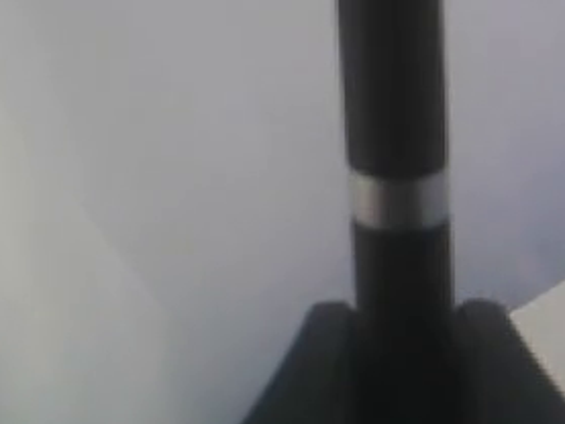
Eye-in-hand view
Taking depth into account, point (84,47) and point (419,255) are 36.6 cm apart.
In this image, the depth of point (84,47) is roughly 43.8 cm.
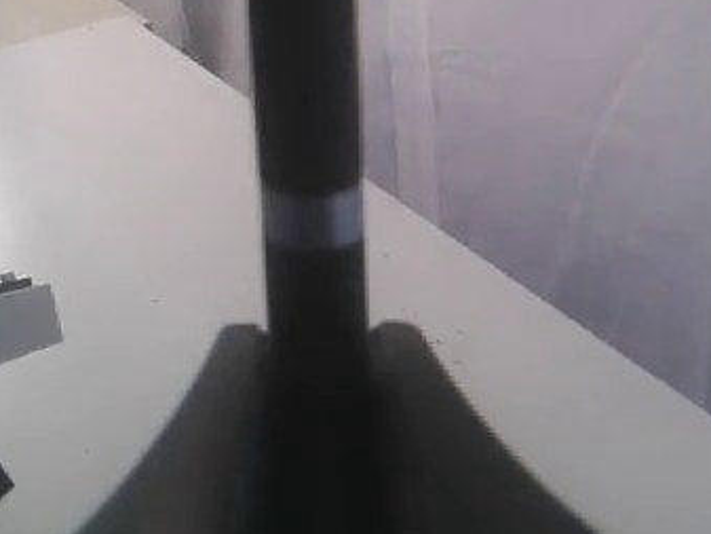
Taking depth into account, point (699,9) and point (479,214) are 29.5 cm apart.
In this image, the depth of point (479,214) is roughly 84.6 cm.
